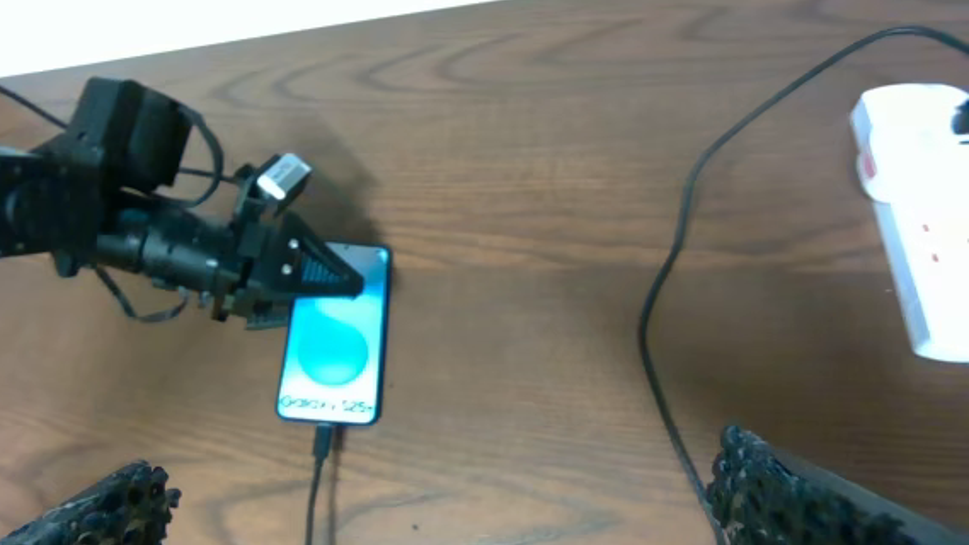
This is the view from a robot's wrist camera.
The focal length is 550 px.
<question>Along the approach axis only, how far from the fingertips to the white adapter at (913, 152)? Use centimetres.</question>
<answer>Roughly 27.9 centimetres.</answer>
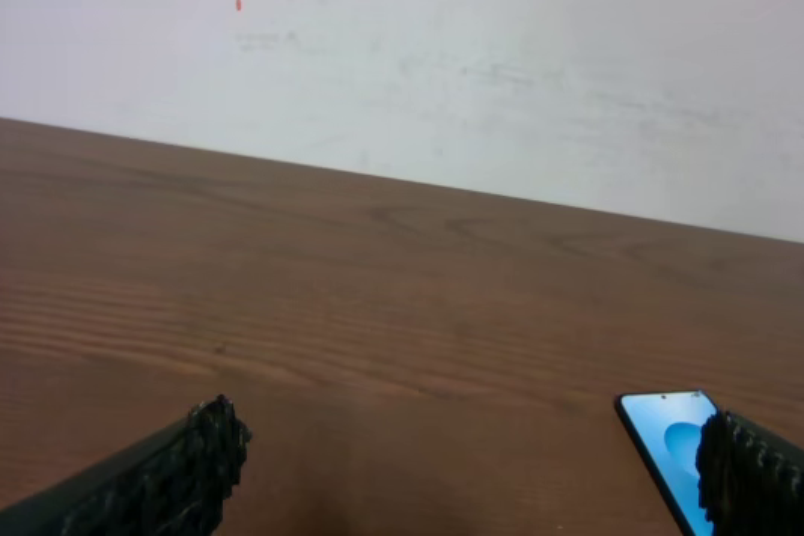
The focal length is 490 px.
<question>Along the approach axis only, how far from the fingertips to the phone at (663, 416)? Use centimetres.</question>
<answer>Roughly 18.7 centimetres.</answer>
